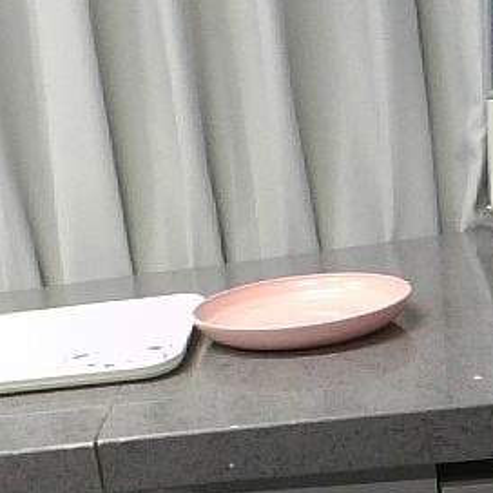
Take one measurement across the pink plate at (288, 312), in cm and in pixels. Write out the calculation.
True size ~ 18.9 cm
Edges: (194, 320), (404, 304)
Apparent size = sqrt((404 - 194)**2 + (320 - 304)**2) = 211 px
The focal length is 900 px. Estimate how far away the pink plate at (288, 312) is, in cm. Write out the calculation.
Distance from the camera = focal length * true size / apparent size = 900 * 18.9 / 211 = 80.6 cm
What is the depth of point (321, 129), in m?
1.17
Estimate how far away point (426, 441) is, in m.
0.59
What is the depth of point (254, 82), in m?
1.16
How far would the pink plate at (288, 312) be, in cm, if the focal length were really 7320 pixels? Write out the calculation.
Distance from the camera = focal length * true size / apparent size = 7320 * 18.9 / 211 = 655.7 cm
